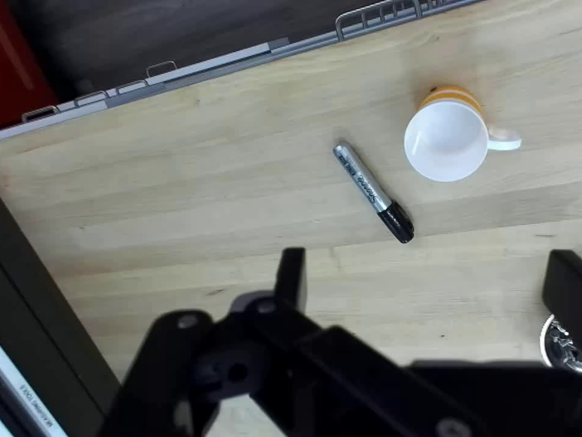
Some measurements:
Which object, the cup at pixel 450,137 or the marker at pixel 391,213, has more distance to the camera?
the marker
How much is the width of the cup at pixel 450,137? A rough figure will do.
7 cm wide.
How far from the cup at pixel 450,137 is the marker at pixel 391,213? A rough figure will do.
Approximately 14 cm.
